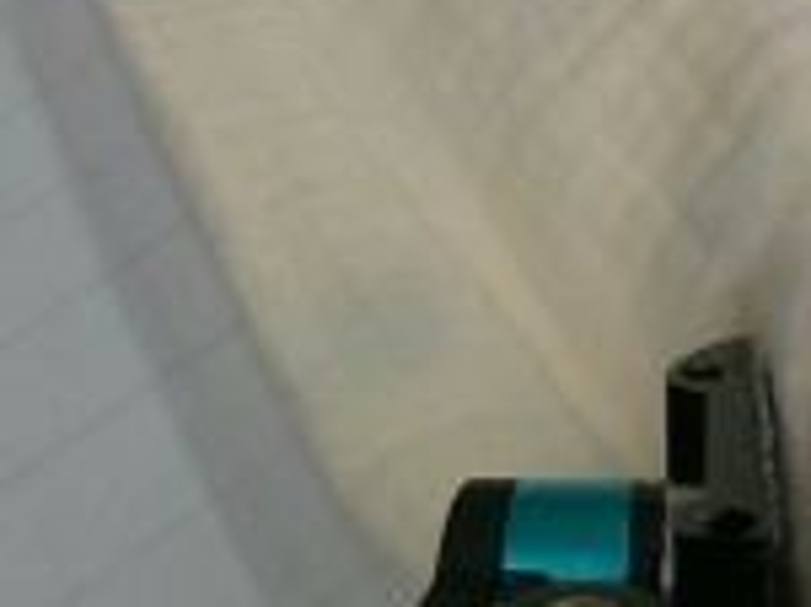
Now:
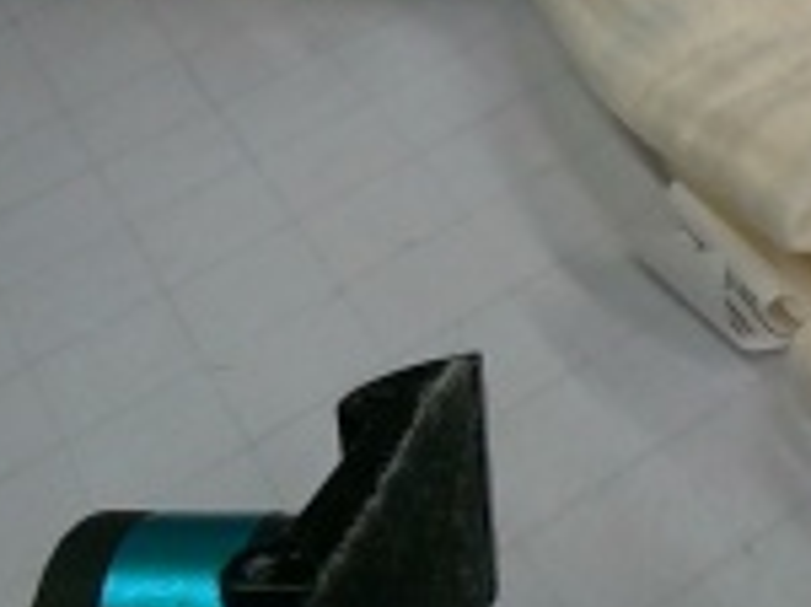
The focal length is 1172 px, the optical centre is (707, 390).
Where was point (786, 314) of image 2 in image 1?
moved
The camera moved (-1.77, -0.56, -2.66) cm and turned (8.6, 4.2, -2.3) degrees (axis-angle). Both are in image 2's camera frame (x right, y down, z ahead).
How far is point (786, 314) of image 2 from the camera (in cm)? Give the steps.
In image 1: it moved, so can't triangulate
Depth by eye ≈ 16.8 cm
